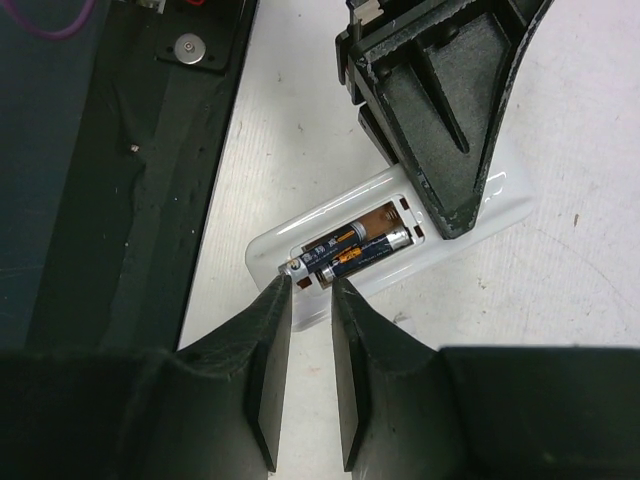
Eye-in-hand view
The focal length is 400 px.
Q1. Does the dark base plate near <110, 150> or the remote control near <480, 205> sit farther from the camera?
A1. the dark base plate

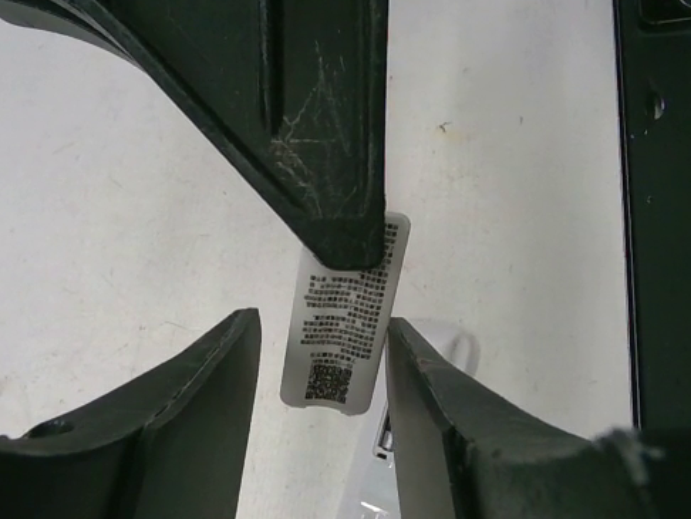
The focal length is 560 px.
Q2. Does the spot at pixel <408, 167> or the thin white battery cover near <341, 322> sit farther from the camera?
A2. the spot at pixel <408, 167>

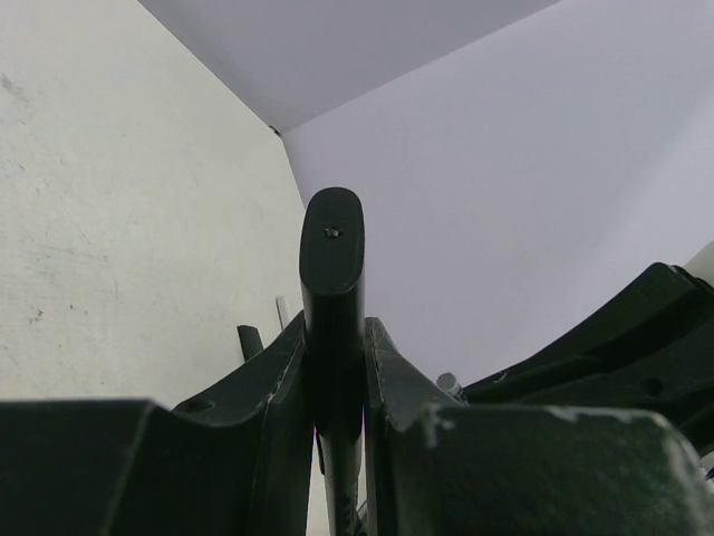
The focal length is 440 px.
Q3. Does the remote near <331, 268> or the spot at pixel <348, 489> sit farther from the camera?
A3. the spot at pixel <348, 489>

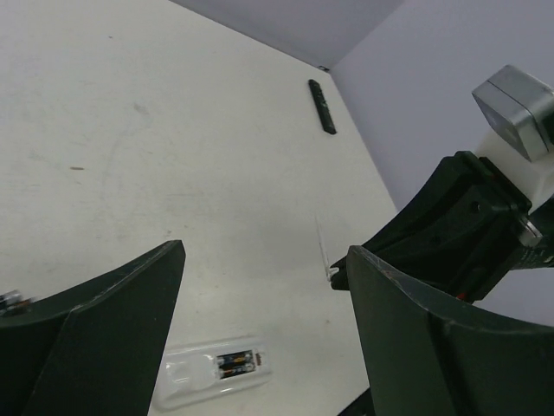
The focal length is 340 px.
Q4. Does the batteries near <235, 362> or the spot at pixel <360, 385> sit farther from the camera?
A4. the spot at pixel <360, 385>

